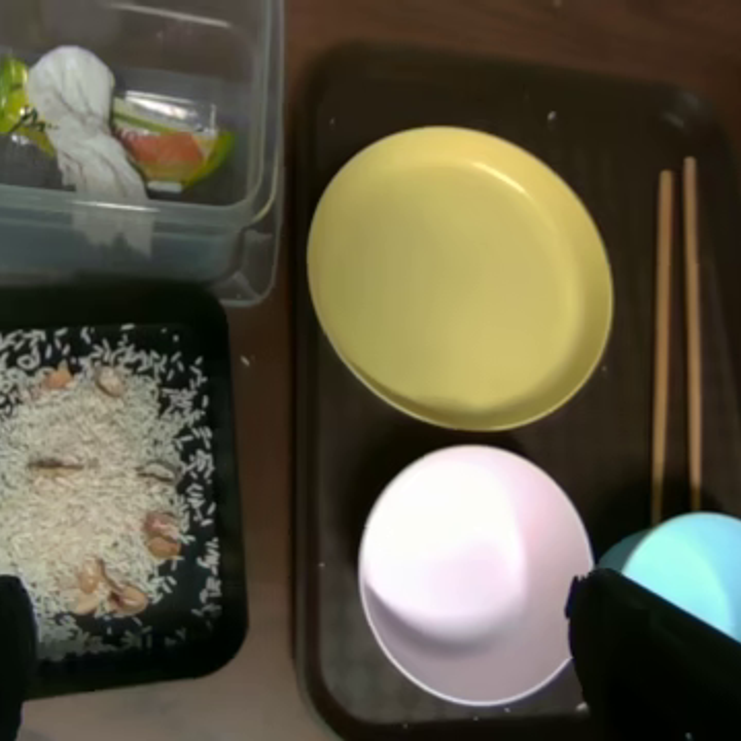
**Question:** What's the approach-axis offset to the yellow plate @ (460, 260) from the fingertips?
**Answer:** Approx. 318 mm

**Question:** Left or right: which way must the jaws travel to line up with the yellow plate @ (460, 260)?
**Answer:** Right

